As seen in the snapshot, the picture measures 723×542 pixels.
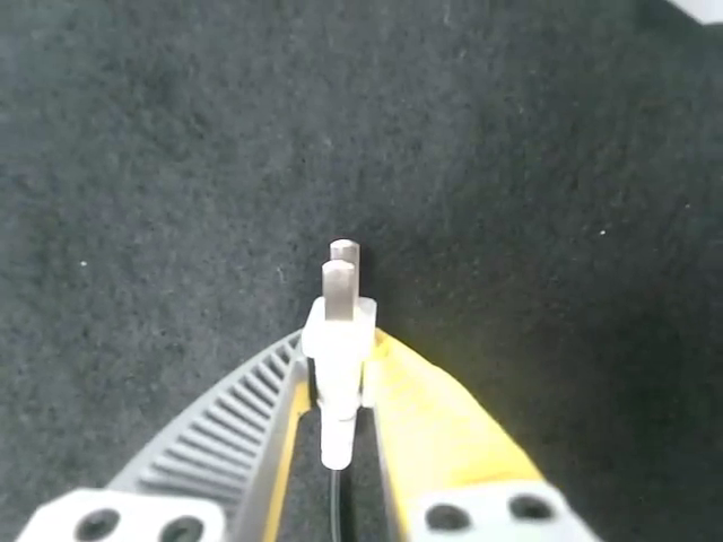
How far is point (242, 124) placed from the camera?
0.387 feet

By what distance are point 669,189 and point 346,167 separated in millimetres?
76

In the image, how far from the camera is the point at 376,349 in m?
0.12

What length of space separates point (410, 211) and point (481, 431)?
5.3 centimetres

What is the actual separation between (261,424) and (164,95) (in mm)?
76

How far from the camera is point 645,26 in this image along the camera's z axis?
114 millimetres

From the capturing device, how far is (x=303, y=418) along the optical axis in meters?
0.13

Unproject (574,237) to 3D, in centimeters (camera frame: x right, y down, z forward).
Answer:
(5.4, -0.7, 12.3)

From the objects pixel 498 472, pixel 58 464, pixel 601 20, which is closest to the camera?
pixel 498 472

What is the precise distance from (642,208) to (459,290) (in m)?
0.05

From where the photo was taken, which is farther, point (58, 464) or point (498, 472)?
point (58, 464)

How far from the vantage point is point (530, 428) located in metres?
0.13

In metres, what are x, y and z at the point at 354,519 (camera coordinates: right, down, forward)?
(0.001, 0.068, 0.137)

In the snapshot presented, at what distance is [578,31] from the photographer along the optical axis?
0.11m

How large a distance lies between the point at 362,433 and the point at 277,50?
0.09 meters

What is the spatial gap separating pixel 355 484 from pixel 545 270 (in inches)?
2.90

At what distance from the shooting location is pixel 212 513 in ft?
0.23

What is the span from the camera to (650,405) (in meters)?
0.13

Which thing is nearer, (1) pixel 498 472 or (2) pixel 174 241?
(1) pixel 498 472

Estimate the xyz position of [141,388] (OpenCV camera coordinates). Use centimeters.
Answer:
(-5.3, 3.1, 13.0)

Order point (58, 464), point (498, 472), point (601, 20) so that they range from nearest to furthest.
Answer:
1. point (498, 472)
2. point (601, 20)
3. point (58, 464)

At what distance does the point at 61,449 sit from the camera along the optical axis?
0.437 feet

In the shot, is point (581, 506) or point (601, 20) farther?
point (581, 506)
